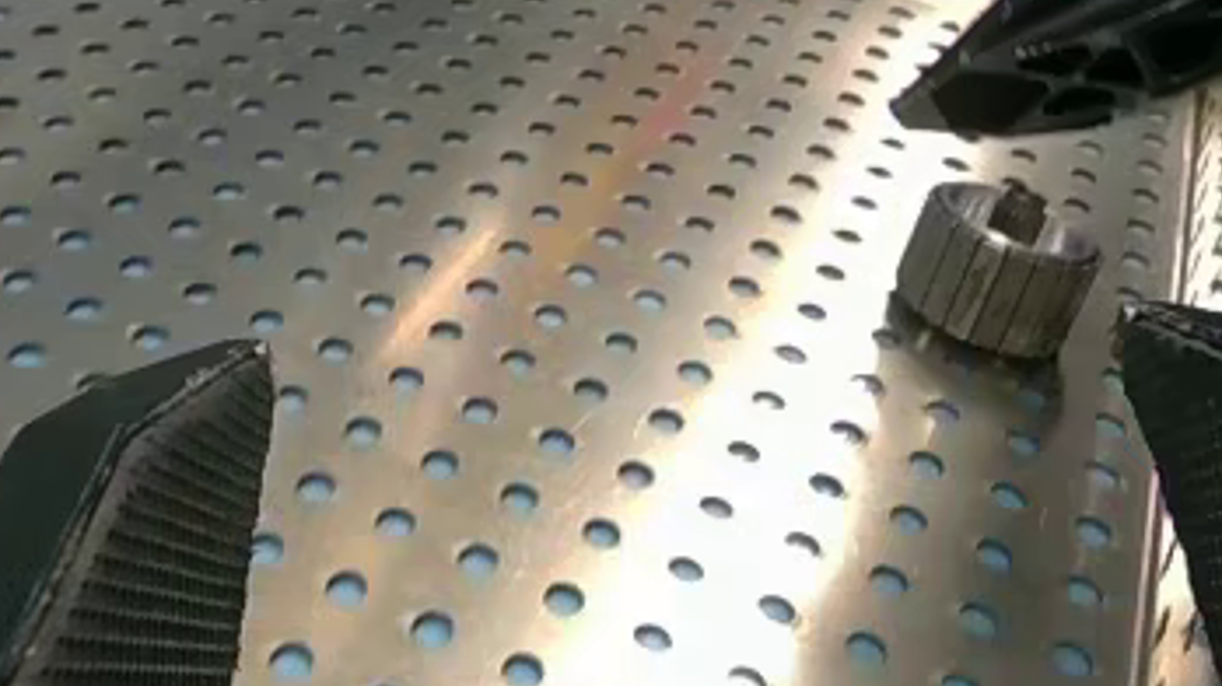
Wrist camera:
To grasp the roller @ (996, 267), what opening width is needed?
3.3 cm

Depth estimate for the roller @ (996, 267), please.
24.3 cm

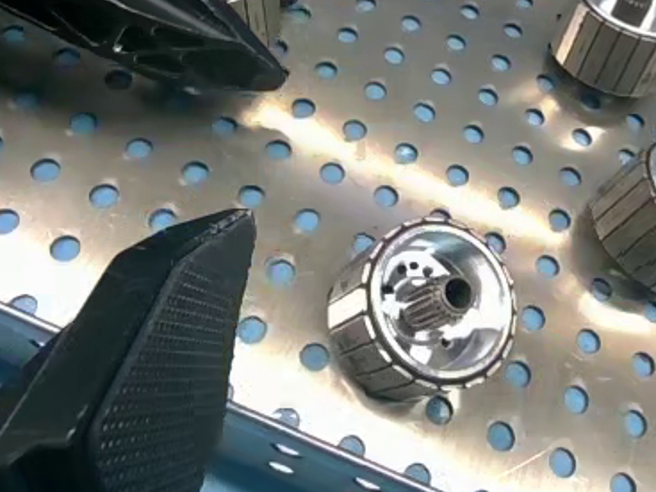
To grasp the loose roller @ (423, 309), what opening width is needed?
3.9 cm

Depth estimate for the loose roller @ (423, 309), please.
14.1 cm

